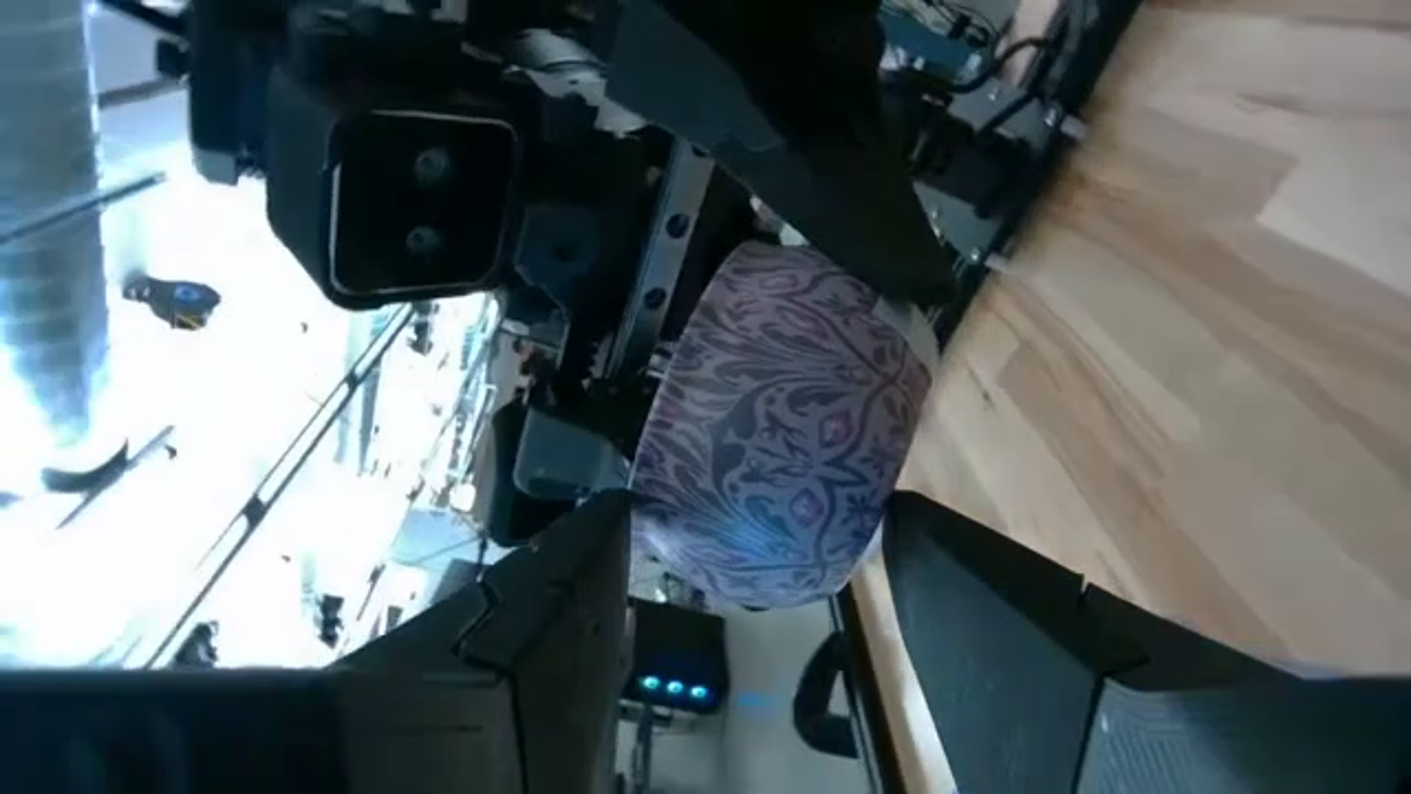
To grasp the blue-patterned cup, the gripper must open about four centimetres.
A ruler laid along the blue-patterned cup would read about six centimetres.
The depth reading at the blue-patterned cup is eleven centimetres.
